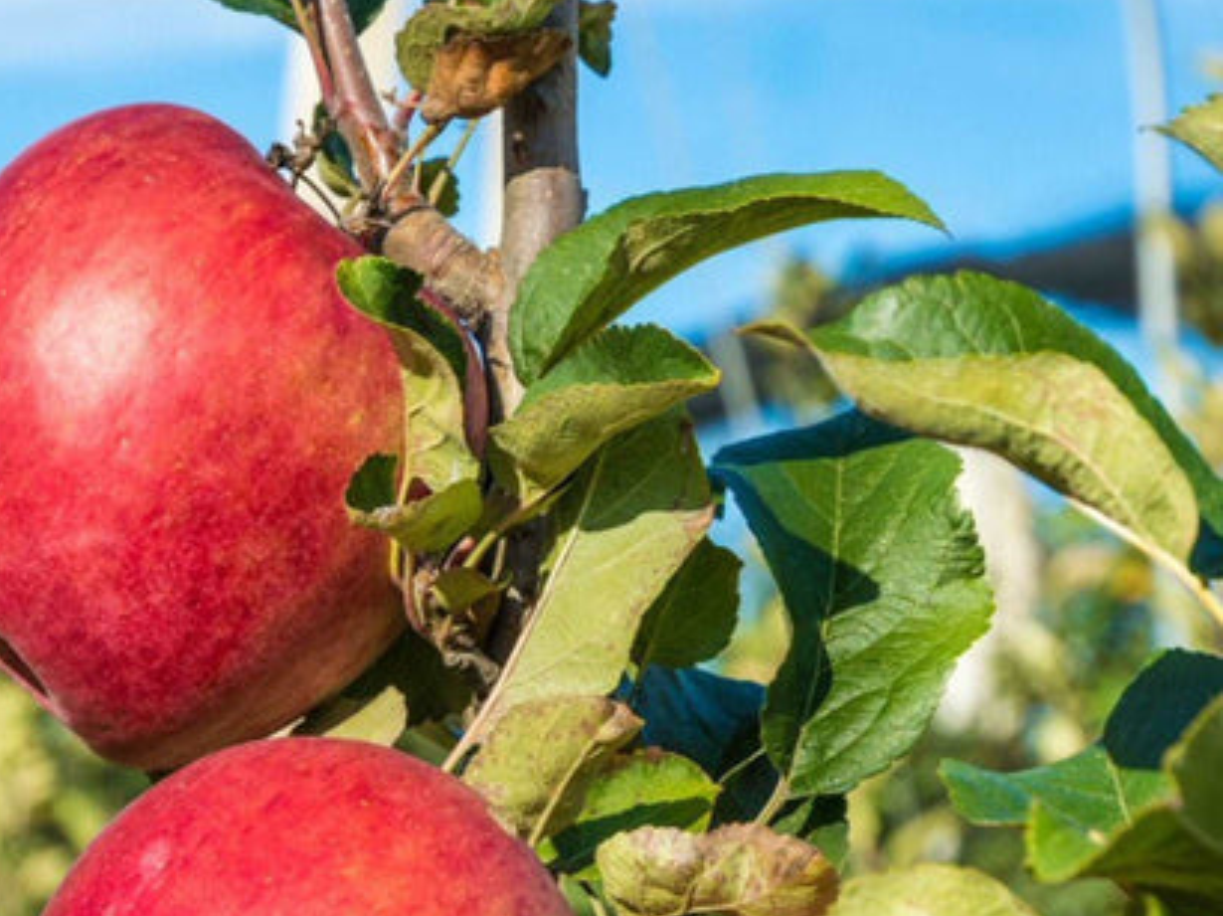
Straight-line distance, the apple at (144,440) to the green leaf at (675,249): 72 mm.
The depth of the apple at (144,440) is 466 mm.
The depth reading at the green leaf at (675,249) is 446 mm.
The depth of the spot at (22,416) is 470 mm.
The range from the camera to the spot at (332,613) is 476 mm.
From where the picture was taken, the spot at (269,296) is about 471 mm away.
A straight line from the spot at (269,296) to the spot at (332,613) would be 41 mm long.
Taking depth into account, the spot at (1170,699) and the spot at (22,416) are 149 mm apart.
